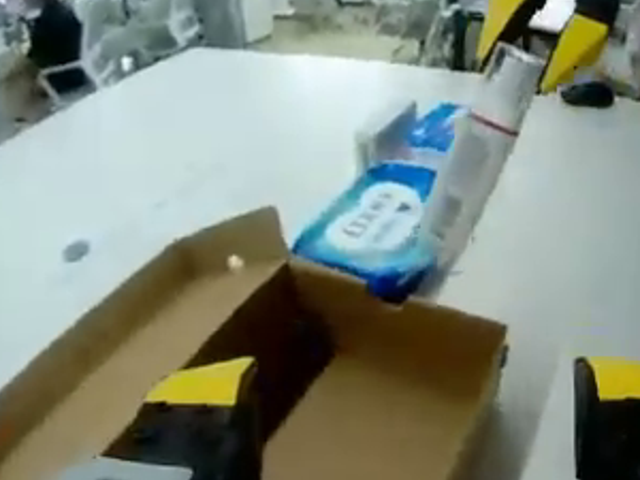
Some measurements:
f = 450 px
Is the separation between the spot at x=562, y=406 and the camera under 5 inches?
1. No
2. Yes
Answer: 1
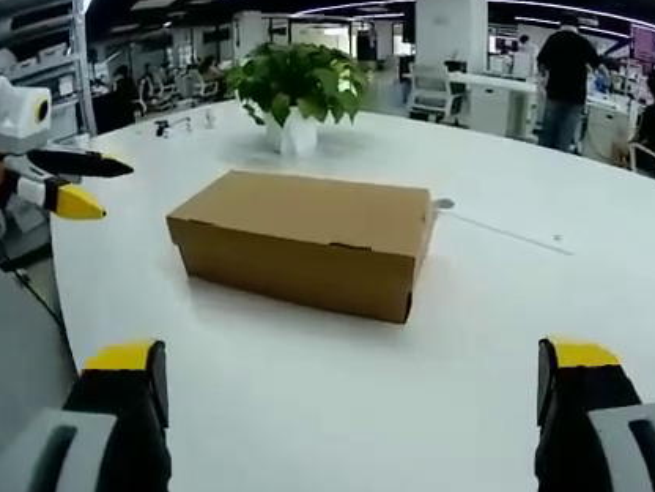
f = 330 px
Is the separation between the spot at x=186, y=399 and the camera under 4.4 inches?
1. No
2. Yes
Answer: 1
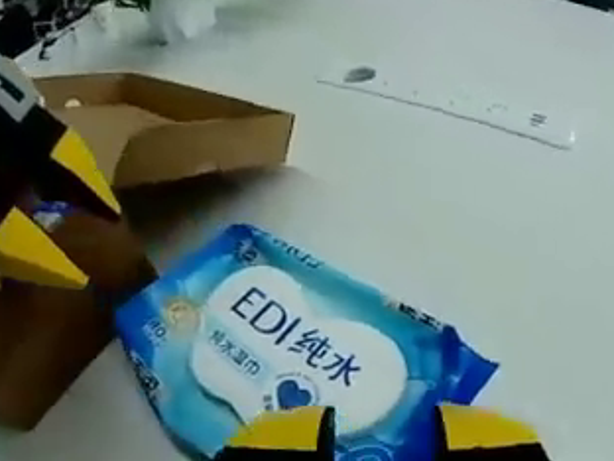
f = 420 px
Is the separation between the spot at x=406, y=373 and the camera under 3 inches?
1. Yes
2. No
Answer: 2
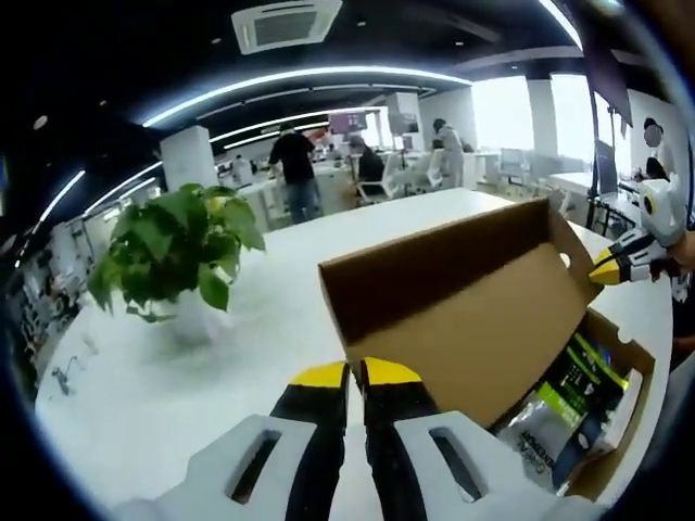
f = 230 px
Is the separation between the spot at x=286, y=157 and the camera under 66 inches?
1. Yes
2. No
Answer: 2
